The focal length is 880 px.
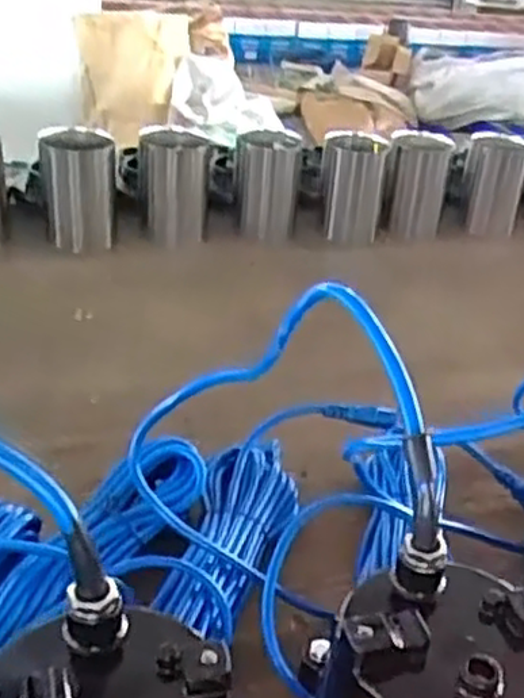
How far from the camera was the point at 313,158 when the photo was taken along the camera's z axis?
1385 millimetres

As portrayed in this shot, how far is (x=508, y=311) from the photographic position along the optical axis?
1.314 meters

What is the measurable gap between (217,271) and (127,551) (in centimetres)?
61.1

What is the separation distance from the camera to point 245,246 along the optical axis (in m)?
1.262

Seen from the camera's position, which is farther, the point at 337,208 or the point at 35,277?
the point at 337,208

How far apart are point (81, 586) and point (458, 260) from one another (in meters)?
1.083

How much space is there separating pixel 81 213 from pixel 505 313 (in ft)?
2.054

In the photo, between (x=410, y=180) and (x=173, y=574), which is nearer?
(x=173, y=574)

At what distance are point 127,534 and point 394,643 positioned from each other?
1.213ft

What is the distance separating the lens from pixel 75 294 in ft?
3.624

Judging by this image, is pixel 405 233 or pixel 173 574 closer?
pixel 173 574

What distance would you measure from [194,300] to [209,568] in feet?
1.777

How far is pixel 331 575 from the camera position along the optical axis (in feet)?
2.292

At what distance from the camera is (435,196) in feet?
4.382

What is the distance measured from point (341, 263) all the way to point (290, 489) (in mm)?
625

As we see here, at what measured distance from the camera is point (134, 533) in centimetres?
65.4

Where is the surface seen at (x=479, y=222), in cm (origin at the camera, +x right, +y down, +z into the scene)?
(36.5, -21.2, 146.6)

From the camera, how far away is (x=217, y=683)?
29.9cm

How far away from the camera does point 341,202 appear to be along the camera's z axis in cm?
127.8

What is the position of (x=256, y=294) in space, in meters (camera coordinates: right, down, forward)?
(-0.006, -0.068, 1.119)

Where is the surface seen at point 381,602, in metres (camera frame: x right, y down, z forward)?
(0.049, 0.104, 0.352)

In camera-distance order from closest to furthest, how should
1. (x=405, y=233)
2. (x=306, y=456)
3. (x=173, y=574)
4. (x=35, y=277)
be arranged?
(x=173, y=574) < (x=306, y=456) < (x=35, y=277) < (x=405, y=233)

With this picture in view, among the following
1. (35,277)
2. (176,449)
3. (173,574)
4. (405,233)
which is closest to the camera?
(173,574)
